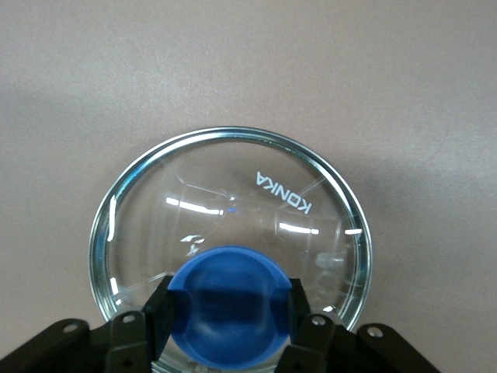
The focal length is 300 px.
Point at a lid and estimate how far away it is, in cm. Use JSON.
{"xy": [242, 186], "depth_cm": 18.2}
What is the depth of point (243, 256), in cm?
13.9
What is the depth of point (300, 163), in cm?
18.2
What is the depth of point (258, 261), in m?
0.139
